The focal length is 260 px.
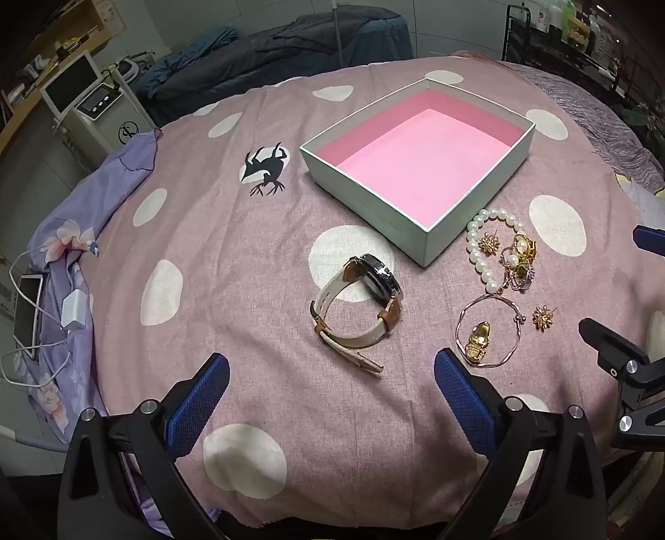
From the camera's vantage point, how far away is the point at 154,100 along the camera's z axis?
100.6 cm

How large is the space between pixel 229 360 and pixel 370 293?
121 mm

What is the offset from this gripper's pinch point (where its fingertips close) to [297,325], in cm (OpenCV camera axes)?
(-2.5, -0.1, 5.3)

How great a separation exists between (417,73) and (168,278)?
494mm

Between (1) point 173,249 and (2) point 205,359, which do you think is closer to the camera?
(2) point 205,359

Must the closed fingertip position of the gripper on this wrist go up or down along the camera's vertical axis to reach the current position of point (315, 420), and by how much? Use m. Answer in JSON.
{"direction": "down", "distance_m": 0.060}

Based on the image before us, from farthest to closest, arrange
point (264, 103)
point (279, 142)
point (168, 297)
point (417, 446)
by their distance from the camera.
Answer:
point (264, 103) > point (279, 142) > point (168, 297) > point (417, 446)

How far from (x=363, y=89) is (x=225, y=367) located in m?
0.421

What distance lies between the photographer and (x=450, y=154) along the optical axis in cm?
22.6

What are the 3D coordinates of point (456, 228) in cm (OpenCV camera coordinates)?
(9.4, -3.9, 17.4)

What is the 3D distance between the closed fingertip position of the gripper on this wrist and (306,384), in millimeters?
52

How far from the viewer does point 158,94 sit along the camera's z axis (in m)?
0.965

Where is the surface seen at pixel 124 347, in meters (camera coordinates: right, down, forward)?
(-0.224, 0.073, 0.200)

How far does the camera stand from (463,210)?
160 mm

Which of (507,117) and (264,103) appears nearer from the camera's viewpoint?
(507,117)

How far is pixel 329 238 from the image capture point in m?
0.214

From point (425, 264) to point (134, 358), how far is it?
28.4 centimetres

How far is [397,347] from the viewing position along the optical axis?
0.163m

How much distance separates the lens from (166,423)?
0.058 meters

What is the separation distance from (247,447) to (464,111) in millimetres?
400

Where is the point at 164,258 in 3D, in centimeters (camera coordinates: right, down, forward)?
(-17.9, -2.3, 22.9)

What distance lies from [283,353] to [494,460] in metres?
0.153

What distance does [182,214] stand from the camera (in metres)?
0.269

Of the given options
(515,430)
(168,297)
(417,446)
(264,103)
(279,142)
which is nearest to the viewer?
(515,430)

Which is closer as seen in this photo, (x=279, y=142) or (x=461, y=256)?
(x=461, y=256)

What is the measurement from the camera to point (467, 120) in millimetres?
233

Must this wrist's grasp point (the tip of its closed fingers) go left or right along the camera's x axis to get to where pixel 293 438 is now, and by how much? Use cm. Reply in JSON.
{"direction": "left", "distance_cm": 2.7}
